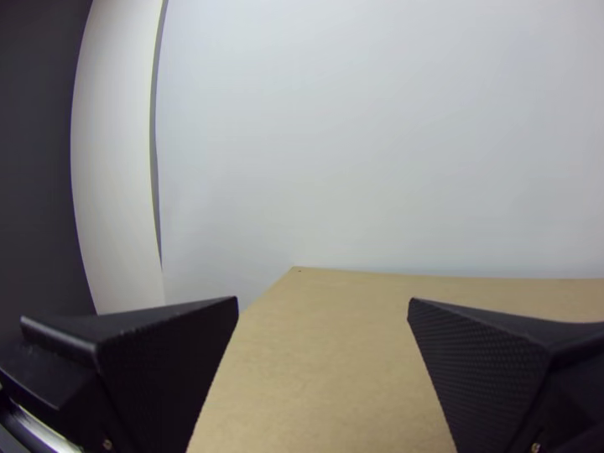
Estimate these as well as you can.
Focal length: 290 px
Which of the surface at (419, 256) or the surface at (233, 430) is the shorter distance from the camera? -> The surface at (233, 430).
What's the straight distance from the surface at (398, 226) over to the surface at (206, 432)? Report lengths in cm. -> ~47.7 cm.
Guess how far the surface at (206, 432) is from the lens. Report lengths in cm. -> ~19.3 cm.
